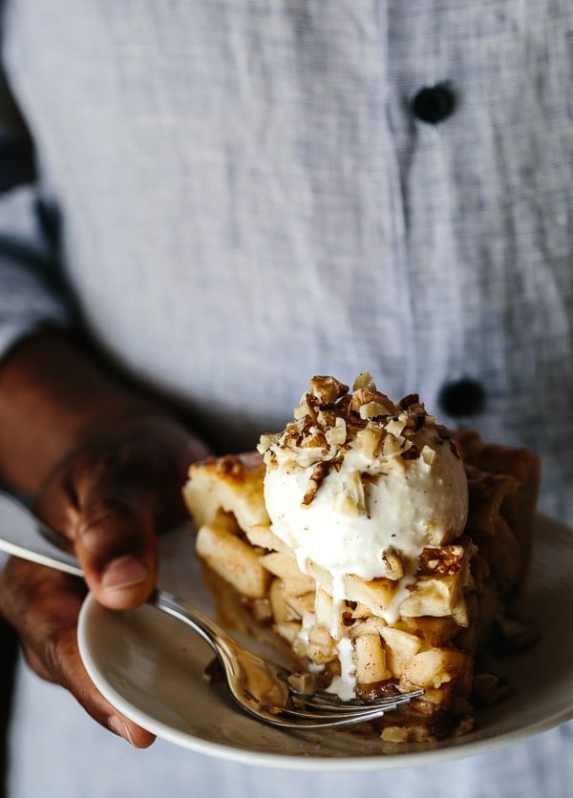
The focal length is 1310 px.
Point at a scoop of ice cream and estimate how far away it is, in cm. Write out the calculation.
Pixel: (362, 482)
Edge pixels: (263, 436), (454, 537)
Size in the image = √((454 - 263)² + (537 - 436)²) = 216 px
Actual size ≈ 6.2 cm
Distance from the camera = focal length × actual size / size in the image = 1310 × 6.2 / 216 = 37.6 cm
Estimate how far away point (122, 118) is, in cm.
51.5
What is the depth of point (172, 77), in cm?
49.7
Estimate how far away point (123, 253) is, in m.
0.544
